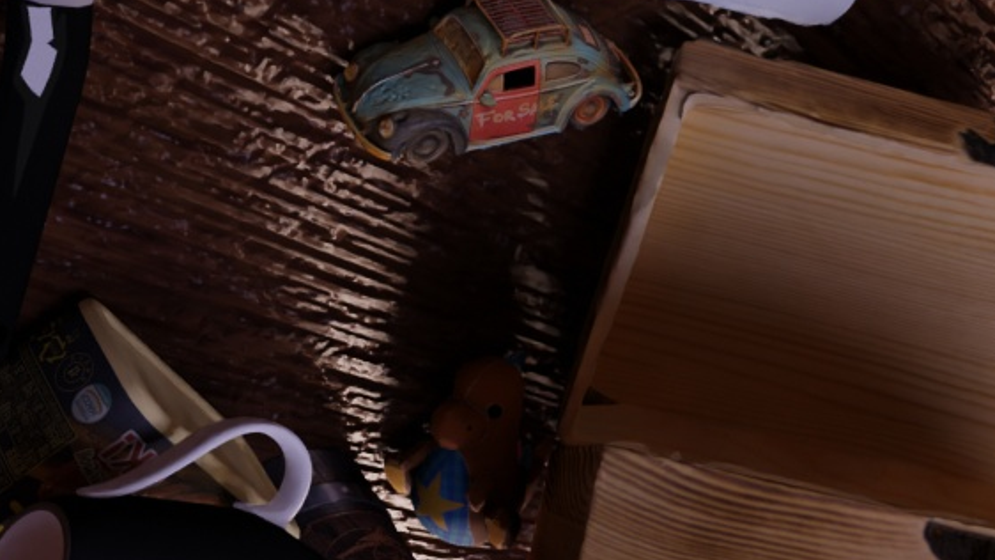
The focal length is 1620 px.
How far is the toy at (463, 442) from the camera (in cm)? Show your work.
Opposite edges: (478, 359), (477, 548)
True size: about 8.6 cm
Size in pixels = sqrt((478 - 477)^2 + (548 - 359)^2) = 189 px
Depth = focal length * true size / size in pixels = 1620 * 8.6 / 189 = 73.7 cm
